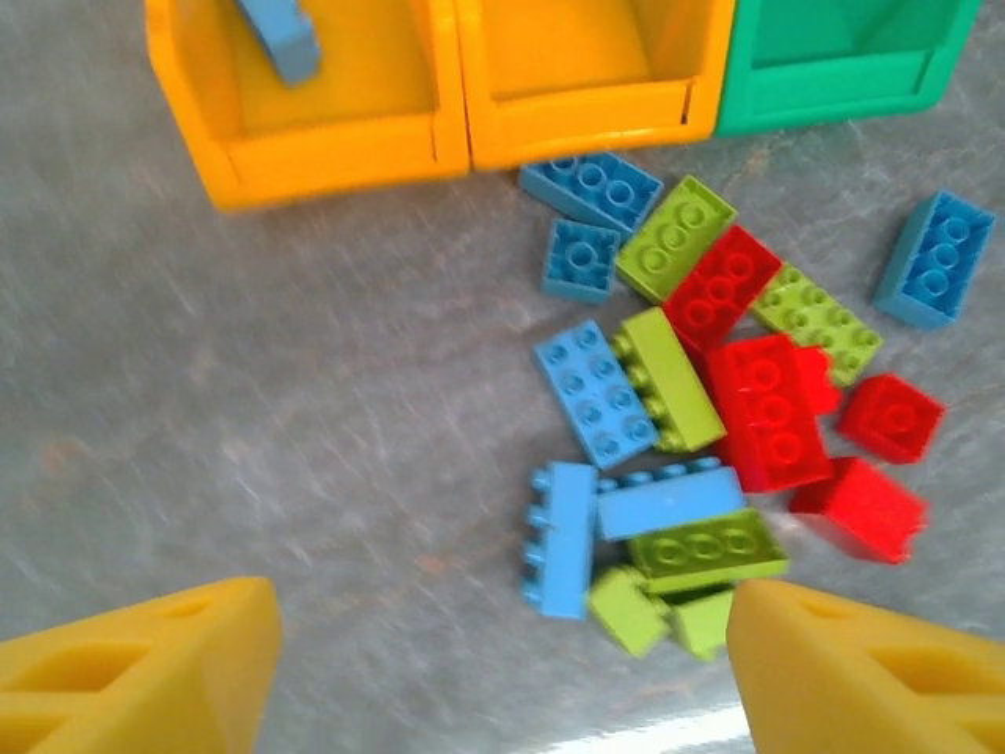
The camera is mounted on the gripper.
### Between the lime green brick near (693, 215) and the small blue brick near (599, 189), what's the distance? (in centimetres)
5.3 centimetres

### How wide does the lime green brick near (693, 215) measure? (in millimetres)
32 millimetres

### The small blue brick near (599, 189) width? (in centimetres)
3.6 centimetres

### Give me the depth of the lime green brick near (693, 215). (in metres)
0.315 metres

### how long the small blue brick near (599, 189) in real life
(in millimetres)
55 millimetres

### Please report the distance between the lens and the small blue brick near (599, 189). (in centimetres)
30.1 centimetres

